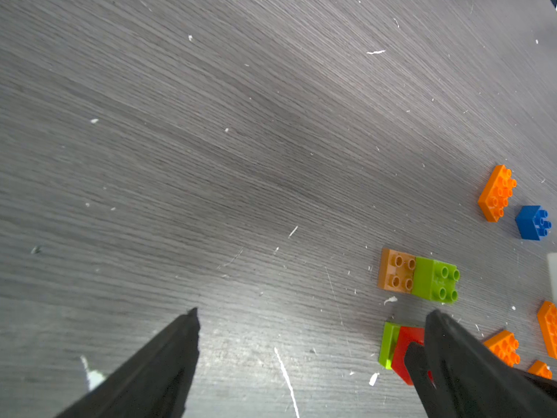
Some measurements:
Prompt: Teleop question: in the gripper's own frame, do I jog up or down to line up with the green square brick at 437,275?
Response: down

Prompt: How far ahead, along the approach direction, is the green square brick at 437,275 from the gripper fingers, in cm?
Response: 9.3 cm

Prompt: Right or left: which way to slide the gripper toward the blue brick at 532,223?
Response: right

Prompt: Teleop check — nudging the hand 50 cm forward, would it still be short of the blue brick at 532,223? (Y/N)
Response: N

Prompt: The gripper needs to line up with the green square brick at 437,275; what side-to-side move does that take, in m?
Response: right 0.110 m

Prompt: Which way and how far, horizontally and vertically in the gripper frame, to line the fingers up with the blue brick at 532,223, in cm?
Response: right 29.1 cm, down 9.0 cm

